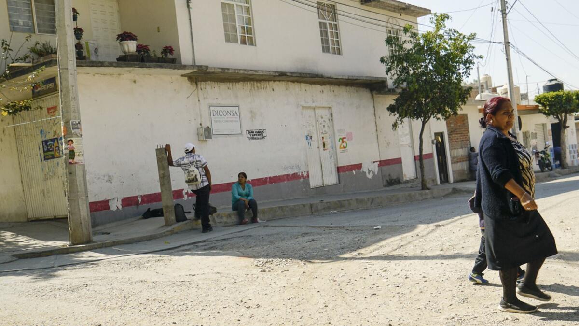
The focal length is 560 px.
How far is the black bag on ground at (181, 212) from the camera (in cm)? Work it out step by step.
Endpoints: (177, 203), (181, 221)
Actual size ≈ 39.5 cm
Size in the image = √((181 - 177)² + (221 - 203)²) = 18 px
Depth = focal length · actual size / size in the image = 560 · 39.5 / 18 = 1228.9 cm
